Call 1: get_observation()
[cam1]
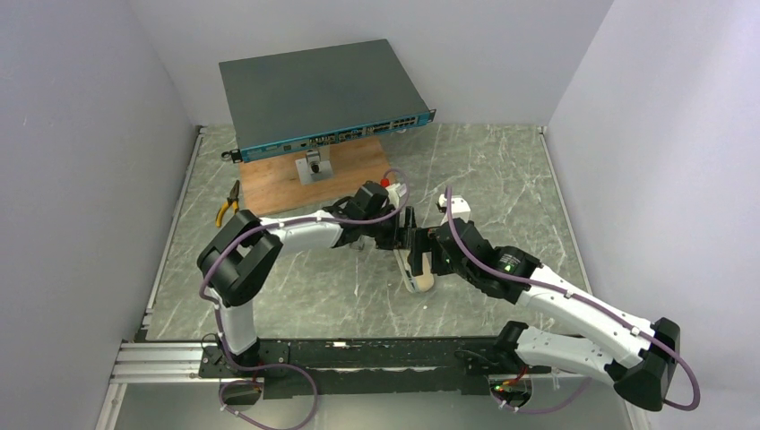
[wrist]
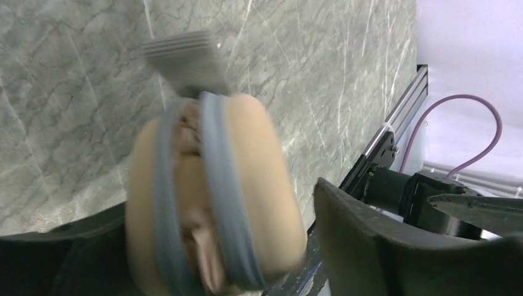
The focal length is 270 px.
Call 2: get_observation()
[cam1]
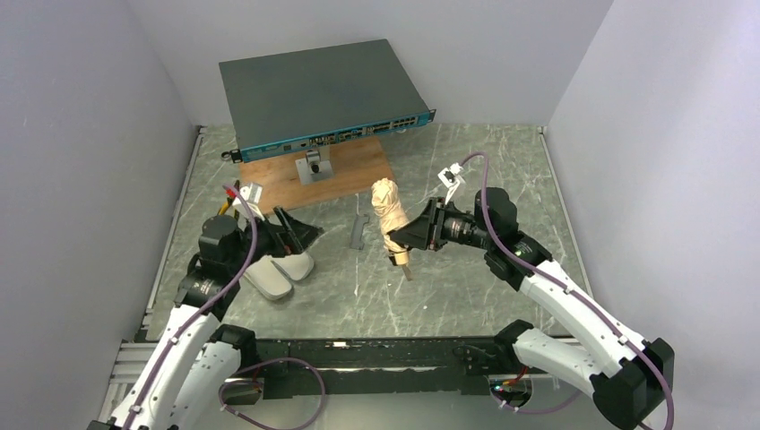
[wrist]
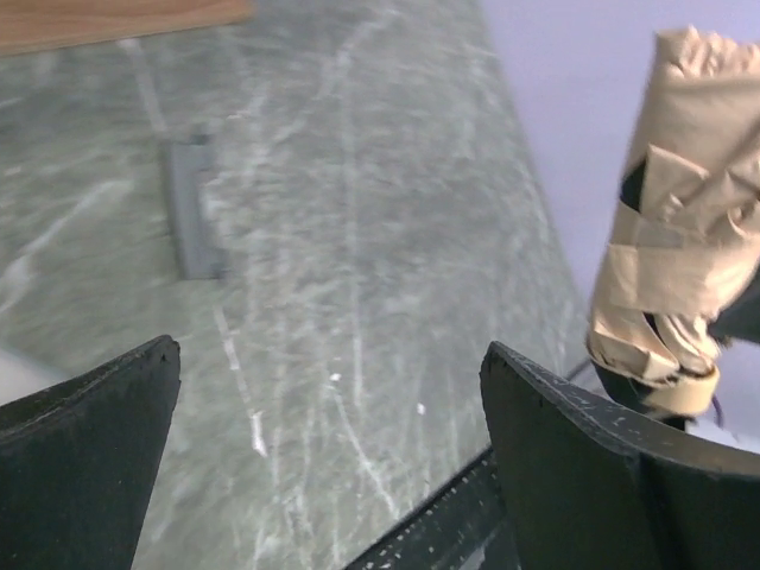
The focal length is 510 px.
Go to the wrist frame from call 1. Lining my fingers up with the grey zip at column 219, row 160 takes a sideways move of 6 mm left.
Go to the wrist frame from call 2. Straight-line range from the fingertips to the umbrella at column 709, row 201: 159 mm.
